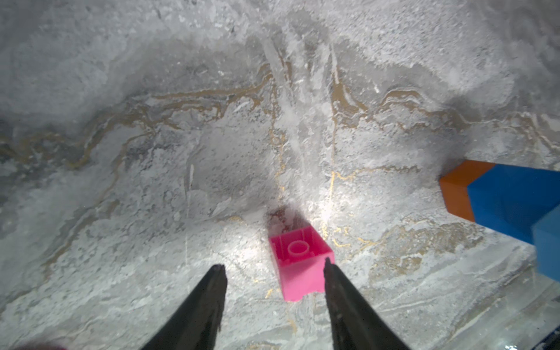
From the camera's point of view, is the spot at 127,28 or the spot at 413,192 farther away?
Answer:
the spot at 413,192
Judging from the image, how far is the spot at 386,211 from the spot at 129,150?
Answer:
0.173 metres
The spot at 129,150 and the spot at 426,108: which of them is farther from the lens?
Answer:
the spot at 426,108
Report the depth value at the spot at 82,48.
Answer:
0.094 metres
For this photo, is the spot at 334,276 or the spot at 386,211 closer to the camera?
Answer:
the spot at 334,276
